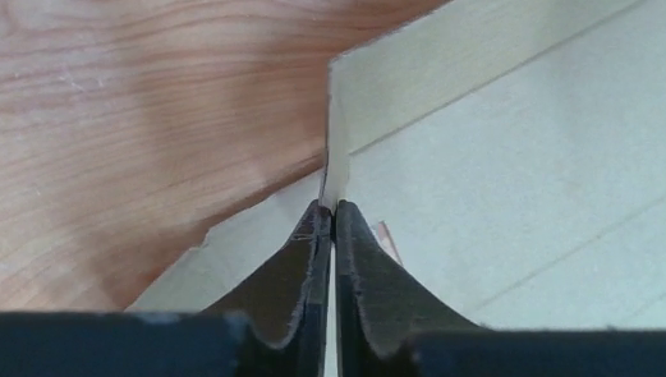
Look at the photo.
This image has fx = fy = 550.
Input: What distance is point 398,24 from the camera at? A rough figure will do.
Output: About 17cm.
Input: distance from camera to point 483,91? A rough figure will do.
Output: About 19cm.
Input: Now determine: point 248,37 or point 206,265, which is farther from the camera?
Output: Point 206,265.
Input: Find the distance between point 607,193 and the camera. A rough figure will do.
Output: About 23cm.
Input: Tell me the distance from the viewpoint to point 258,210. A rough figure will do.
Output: About 19cm.
